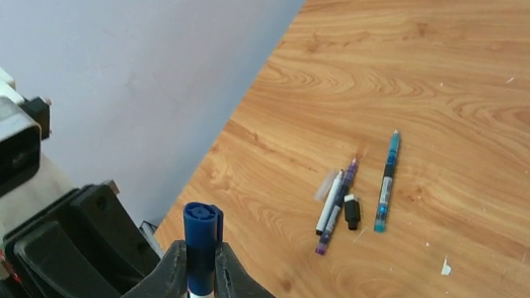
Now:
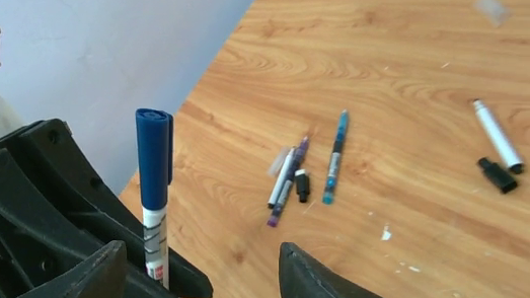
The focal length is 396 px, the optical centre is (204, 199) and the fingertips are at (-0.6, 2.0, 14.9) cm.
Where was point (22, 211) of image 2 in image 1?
[72, 285]
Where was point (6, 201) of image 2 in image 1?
[57, 275]
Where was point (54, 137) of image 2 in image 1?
[102, 203]
